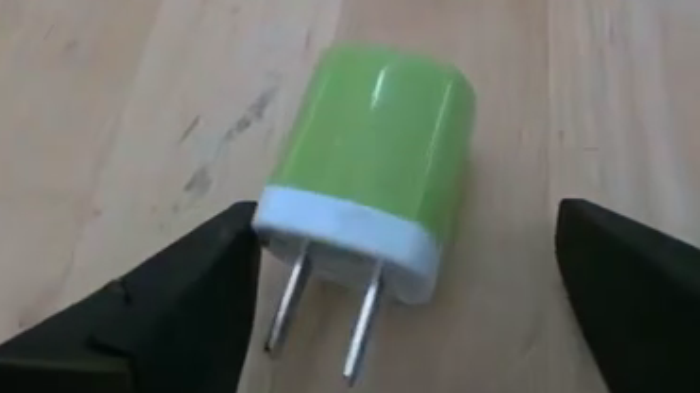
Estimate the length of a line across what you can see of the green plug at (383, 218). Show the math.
Actual size ≈ 2.8 cm
Endpoints: (269, 181), (450, 240)
Size in the image = √((450 - 269)² + (240 - 181)²) = 190 px
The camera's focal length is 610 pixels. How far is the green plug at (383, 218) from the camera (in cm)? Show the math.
Distance = focal length · actual size / size in the image = 610 · 2.8 / 190 = 9.0 cm
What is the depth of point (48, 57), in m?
0.149
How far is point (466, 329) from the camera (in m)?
0.104
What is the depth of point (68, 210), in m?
0.128
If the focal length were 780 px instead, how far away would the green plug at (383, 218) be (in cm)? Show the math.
Distance = focal length · actual size / size in the image = 780 · 2.8 / 190 = 11.5 cm
